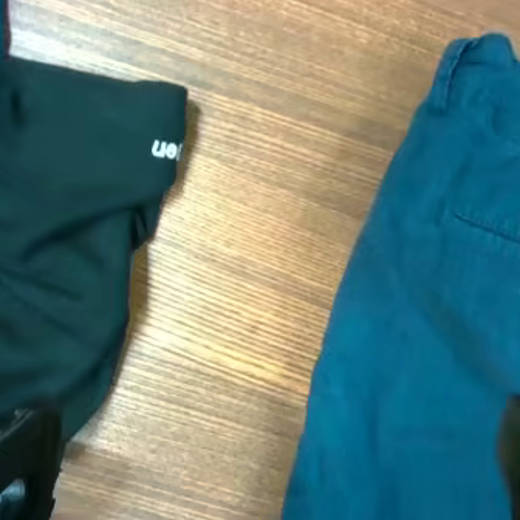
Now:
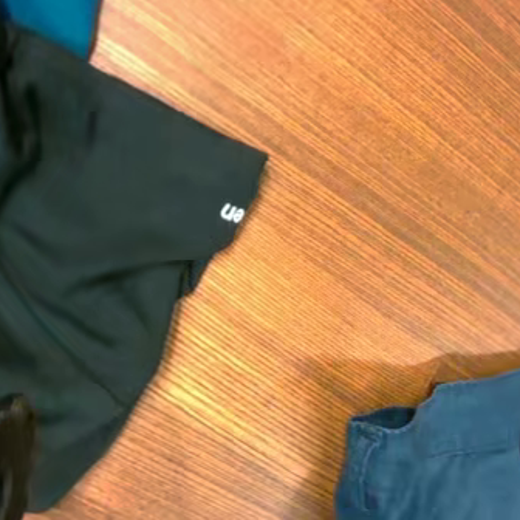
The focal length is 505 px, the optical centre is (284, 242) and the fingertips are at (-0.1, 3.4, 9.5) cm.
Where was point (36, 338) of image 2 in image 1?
[7, 305]
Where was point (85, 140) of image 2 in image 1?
[13, 119]
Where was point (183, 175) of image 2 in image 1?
[108, 127]
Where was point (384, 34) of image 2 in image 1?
out of view
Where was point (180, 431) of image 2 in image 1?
[173, 372]
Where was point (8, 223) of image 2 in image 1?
out of view
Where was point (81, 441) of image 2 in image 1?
[67, 390]
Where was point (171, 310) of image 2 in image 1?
[129, 255]
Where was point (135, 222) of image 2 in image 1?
[75, 181]
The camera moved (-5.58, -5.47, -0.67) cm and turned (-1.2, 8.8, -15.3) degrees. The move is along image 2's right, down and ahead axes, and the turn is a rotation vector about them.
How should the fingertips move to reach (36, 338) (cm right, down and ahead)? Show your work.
Match in image 1: (7, 305)
Lens distortion: small
With the camera's turn undone = (7, 305) rotated by (1.2, -8.8, 15.3) degrees = (-109, 206)
Parallax in x = -109 - 36 = -145 px
Pixels from centre = -109 - 284 = -393 px
Depth = (focal length * move right - pixels from centre * move ahead) / parallax = (505 * (-5.58) - (-393) * (-0.67)) / (-145) = (-2817.9 - 263.31) / (-145) = -3081.21 / (-145) = 21.2 cm
Right of the camera = (x - centre x) * depth / focal length = (36 - 284) * 21.2 / 505 = -10.4 cm
Down from the camera = (y - centre y) * depth / focal length = (338 - 242) * 21.2 / 505 = 4.0 cm
From the fingertips = (right, down, depth) - fingertips = (-10.4, 4.0, 21.2) - (-0.1, 3.4, 9.5) = (-10.3, 0.6, 11.7) cm
Would the fingertips close on that exact spot? no
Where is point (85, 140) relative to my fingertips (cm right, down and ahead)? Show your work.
Match in image 1: (13, 119)
Lens distortion: small
With the camera's turn undone = (13, 119) rotated by (1.2, -8.8, 15.3) degrees = (-48, 10)
Parallax in x = -48 - 85 = -133 px
Pixels from centre = -48 - 284 = -332 px
Depth = (focal length * move right - pixels from centre * move ahead) / parallax = (505 * (-5.58) - (-332) * (-0.67)) / (-133) = (-2817.9 - 222.44) / (-133) = -3040.34 / (-133) = 22.9 cm
Right of the camera = (x - centre x) * depth / focal length = (85 - 284) * 22.9 / 505 = -9.0 cm
Down from the camera = (y - centre y) * depth / focal length = (140 - 242) * 22.9 / 505 = -4.6 cm
From the fingertips = (right, down, depth) - fingertips = (-9.0, -4.6, 22.9) - (-0.1, 3.4, 9.5) = (-8.9, -8.0, 13.4) cm
Would the fingertips close on that exact spot? no
